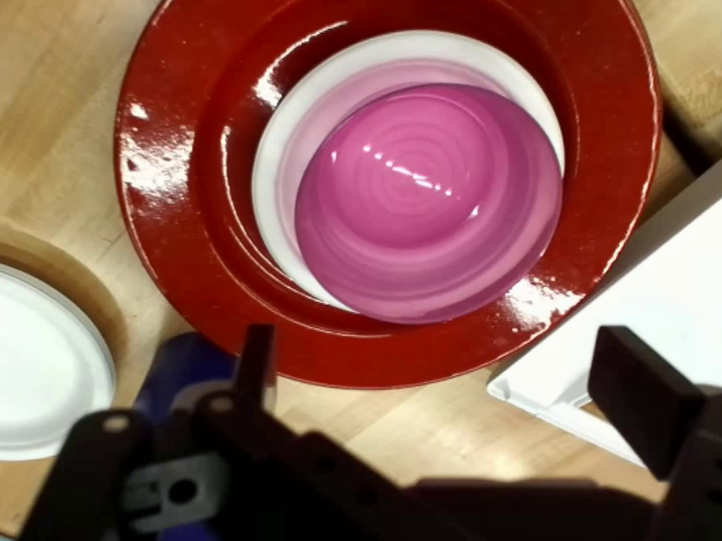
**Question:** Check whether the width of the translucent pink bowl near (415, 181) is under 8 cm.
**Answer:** No.

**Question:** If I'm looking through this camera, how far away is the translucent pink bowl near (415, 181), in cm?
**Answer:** 29.6

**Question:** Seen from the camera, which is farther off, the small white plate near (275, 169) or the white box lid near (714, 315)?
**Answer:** white box lid

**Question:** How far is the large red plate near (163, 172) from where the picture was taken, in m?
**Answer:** 0.277

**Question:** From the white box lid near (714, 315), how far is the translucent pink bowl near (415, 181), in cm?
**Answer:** 20.3

